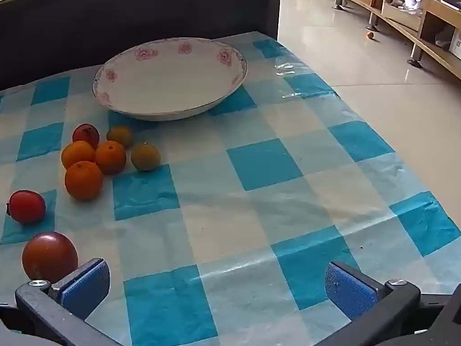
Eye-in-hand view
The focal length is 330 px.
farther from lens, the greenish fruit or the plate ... The plate.
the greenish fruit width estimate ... 3 cm.
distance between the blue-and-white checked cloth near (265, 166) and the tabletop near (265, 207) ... 5 cm.
